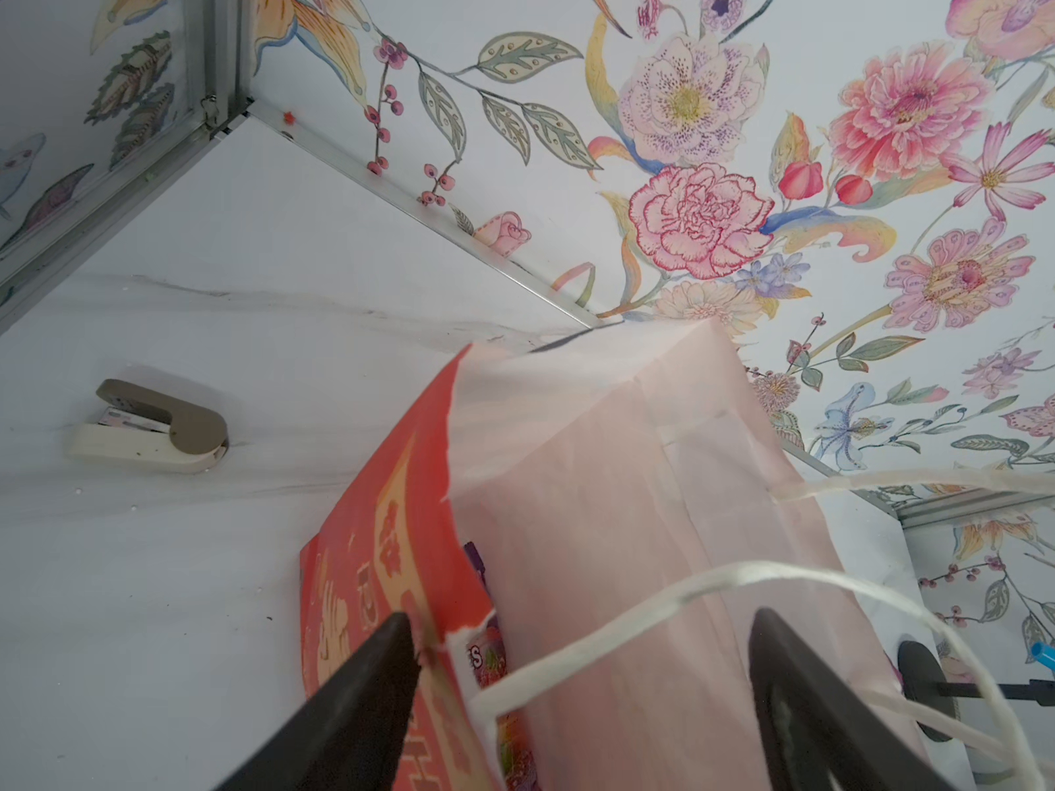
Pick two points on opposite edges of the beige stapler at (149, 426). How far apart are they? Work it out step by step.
Real size ~ 4.0 cm
Opposite edges: (144, 466), (154, 391)
Size in pixels = sqrt((154 - 144)**2 + (466 - 391)**2) = 76 px
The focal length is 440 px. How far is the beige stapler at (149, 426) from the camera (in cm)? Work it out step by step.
Distance = focal length * real size / size in pixels = 440 * 4.0 / 76 = 23.2 cm
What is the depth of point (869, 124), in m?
0.39
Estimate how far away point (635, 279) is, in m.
0.54
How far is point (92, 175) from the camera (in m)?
0.34
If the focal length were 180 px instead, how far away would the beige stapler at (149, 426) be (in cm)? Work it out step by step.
Distance = focal length * real size / size in pixels = 180 * 4.0 / 76 = 9.5 cm
